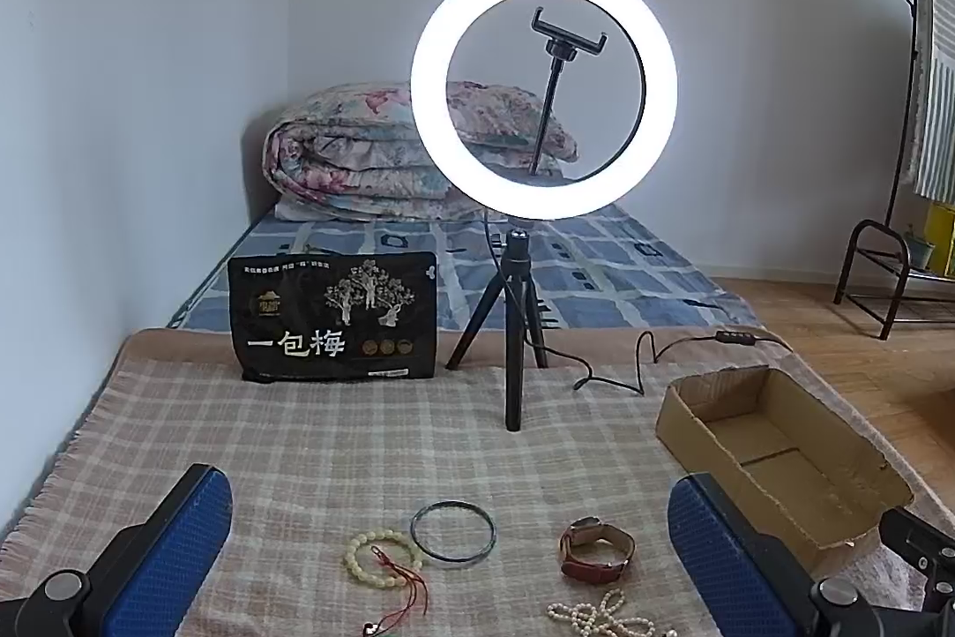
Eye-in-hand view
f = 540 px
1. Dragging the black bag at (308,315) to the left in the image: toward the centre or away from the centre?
away from the centre
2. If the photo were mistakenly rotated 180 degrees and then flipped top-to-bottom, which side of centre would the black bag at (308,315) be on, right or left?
right
